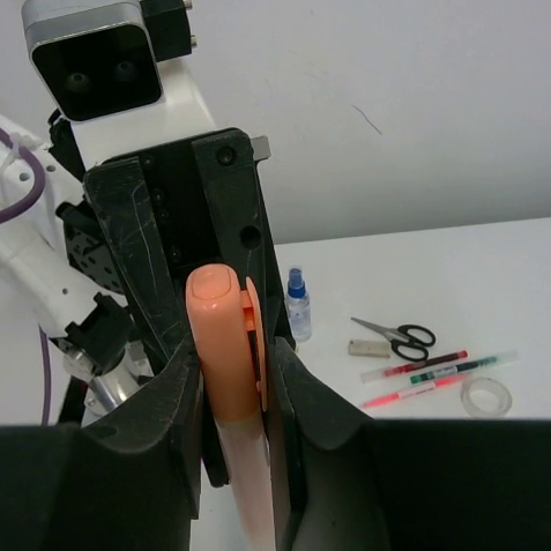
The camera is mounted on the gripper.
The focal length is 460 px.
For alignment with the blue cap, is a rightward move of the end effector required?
yes
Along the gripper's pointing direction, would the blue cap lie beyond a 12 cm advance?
yes
